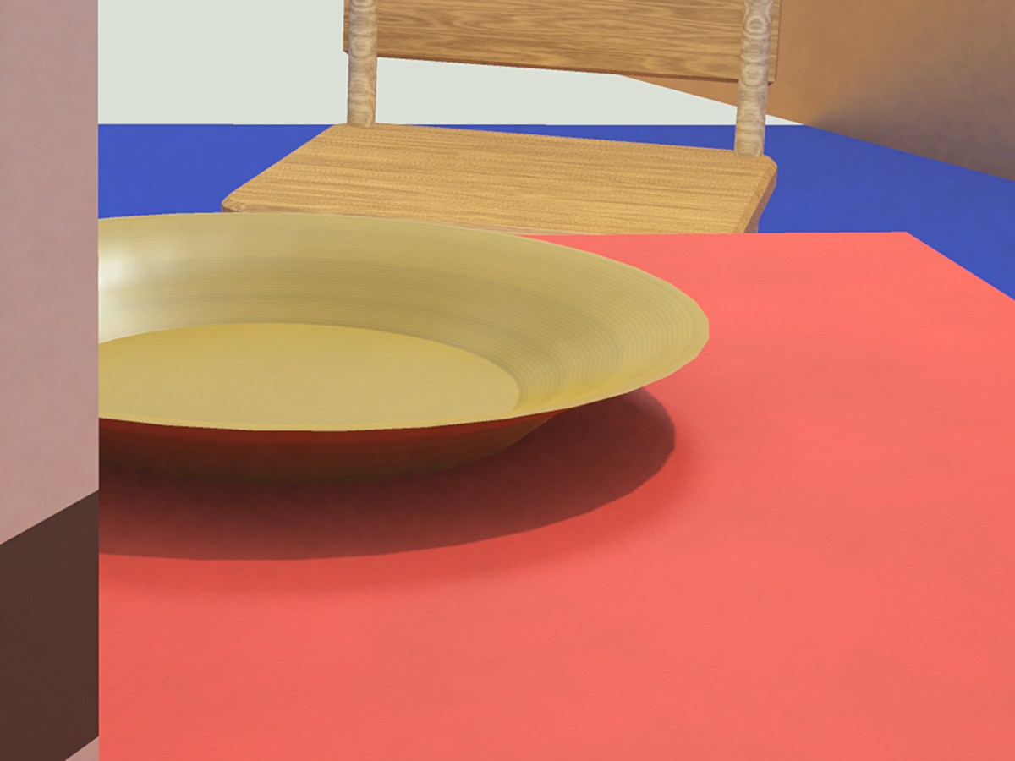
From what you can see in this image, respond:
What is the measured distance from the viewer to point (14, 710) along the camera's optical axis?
21.3 cm

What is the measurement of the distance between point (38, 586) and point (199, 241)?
344 millimetres

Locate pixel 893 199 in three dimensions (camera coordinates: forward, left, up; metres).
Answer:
(4.604, -0.675, 0.317)

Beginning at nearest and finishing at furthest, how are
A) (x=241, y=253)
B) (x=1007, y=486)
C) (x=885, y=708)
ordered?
(x=885, y=708) → (x=1007, y=486) → (x=241, y=253)

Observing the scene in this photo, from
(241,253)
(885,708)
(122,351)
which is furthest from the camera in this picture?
(241,253)

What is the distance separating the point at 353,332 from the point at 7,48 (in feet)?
1.101

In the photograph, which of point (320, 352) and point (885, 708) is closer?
point (885, 708)

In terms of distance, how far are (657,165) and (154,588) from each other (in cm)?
205.6

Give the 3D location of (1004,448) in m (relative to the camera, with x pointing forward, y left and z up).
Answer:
(0.489, -0.092, -0.013)

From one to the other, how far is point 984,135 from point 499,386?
4.467 metres

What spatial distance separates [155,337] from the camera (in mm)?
524

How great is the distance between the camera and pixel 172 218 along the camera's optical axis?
0.559 metres

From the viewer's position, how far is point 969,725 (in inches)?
14.28

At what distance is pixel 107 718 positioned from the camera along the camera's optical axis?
0.353 m

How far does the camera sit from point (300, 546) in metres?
0.421

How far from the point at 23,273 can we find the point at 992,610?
0.235 meters

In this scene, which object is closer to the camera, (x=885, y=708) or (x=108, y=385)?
(x=885, y=708)

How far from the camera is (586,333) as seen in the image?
51.1 centimetres

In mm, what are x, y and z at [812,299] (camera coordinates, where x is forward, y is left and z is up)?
(593, -69, 18)

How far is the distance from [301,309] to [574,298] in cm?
5.8

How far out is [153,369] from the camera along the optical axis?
1.648ft

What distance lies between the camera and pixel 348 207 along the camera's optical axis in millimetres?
2203

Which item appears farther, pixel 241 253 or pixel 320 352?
pixel 241 253
